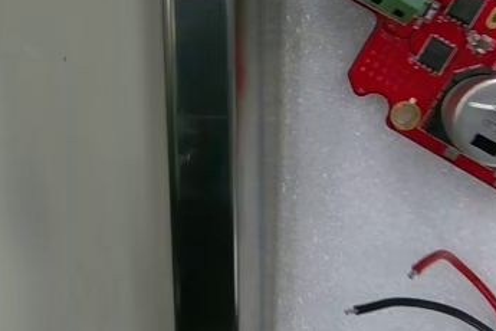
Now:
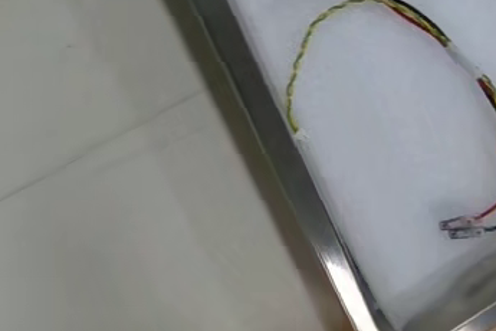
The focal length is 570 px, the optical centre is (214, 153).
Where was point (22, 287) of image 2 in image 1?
out of view
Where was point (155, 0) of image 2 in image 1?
out of view
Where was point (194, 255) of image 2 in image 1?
out of view
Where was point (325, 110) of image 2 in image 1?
out of view
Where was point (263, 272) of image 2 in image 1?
out of view
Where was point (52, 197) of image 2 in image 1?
out of view
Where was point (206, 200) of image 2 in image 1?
out of view
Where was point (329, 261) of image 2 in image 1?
out of view
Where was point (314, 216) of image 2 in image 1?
out of view
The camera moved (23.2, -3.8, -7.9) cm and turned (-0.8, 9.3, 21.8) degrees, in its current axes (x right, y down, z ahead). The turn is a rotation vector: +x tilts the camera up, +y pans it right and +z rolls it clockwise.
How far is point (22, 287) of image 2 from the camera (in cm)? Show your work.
Same point in image 1: out of view, so can't triangulate
Estimated depth ≈ 24.2 cm
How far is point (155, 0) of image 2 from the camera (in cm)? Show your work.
Same point in image 1: out of view, so can't triangulate
Estimated depth ≈ 23.4 cm
